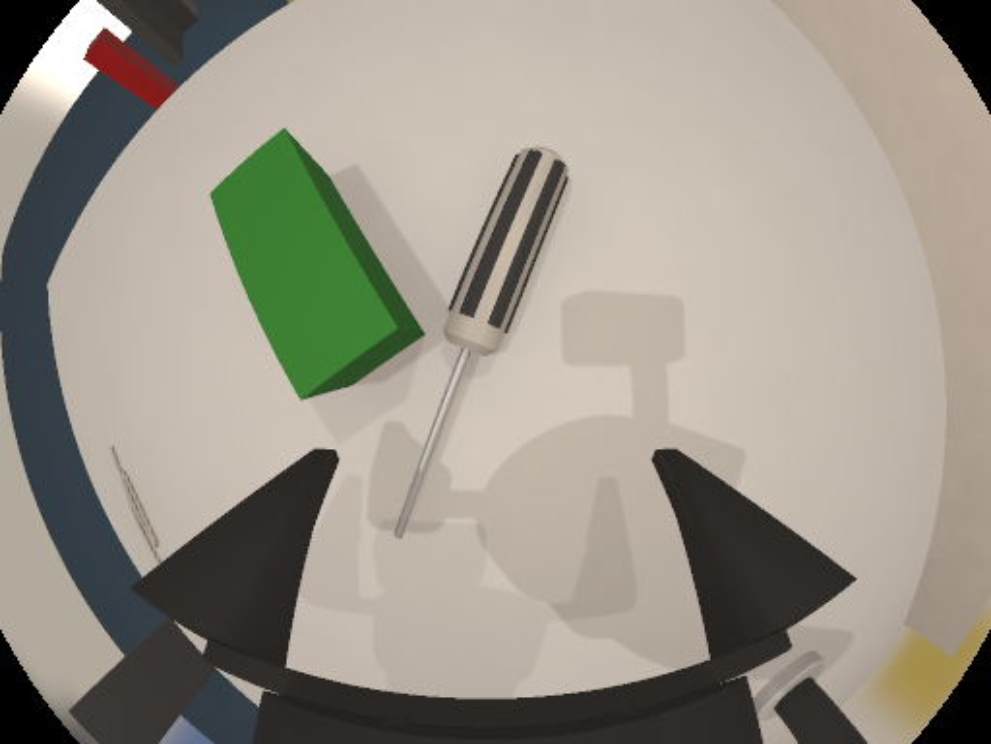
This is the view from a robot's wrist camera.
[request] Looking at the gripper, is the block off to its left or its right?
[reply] The answer is left.
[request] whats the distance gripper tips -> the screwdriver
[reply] 5.6 cm, roughly.
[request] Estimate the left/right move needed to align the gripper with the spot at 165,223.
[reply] Best guess: 18.5 cm left.
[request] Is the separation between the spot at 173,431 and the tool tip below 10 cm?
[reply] No
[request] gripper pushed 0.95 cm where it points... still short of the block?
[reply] Yes
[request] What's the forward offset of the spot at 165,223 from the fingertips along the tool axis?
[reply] Approximately 8.1 cm.
